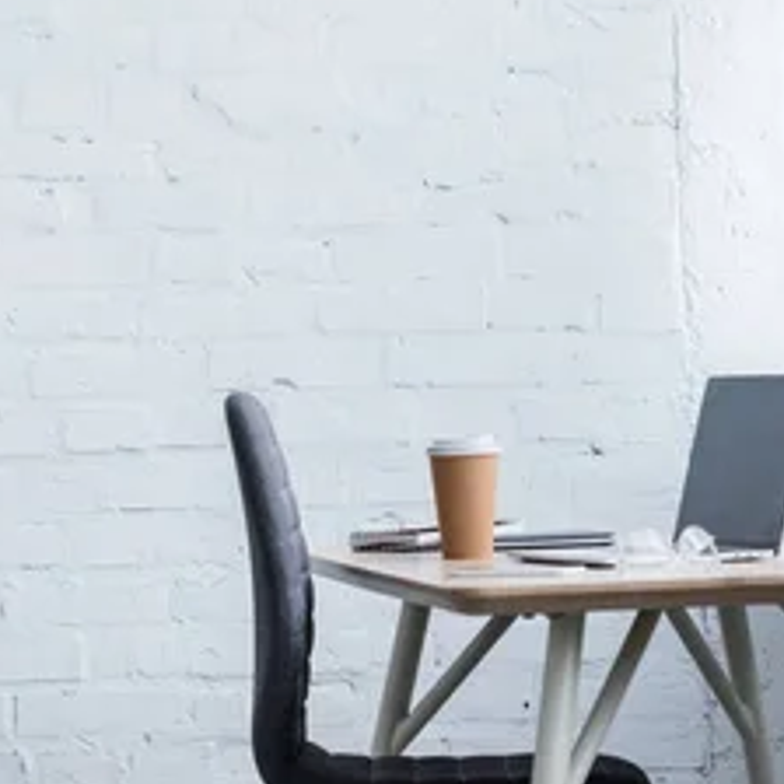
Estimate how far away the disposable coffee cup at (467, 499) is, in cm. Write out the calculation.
Opposite edges: (463, 439), (472, 562)
Real size ≈ 14.5 cm
Apparent size = √((472 - 463)² + (562 - 439)²) = 123 px
Focal length ≈ 2790 px
Distance from the camera = focal length · real size / apparent size = 2790 · 14.5 / 123 = 328.9 cm
